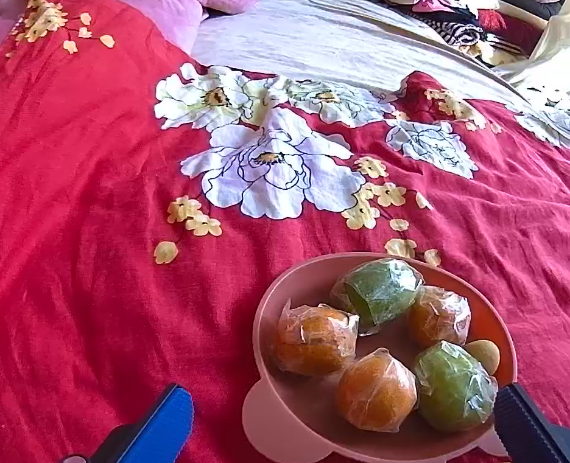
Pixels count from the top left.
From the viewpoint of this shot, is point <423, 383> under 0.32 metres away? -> Yes.
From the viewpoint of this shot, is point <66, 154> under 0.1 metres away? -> No.
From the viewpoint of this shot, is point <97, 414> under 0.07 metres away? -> No.
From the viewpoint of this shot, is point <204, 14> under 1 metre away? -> Yes.
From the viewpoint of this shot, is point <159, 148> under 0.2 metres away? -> No.
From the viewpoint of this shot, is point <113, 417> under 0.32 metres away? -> Yes.
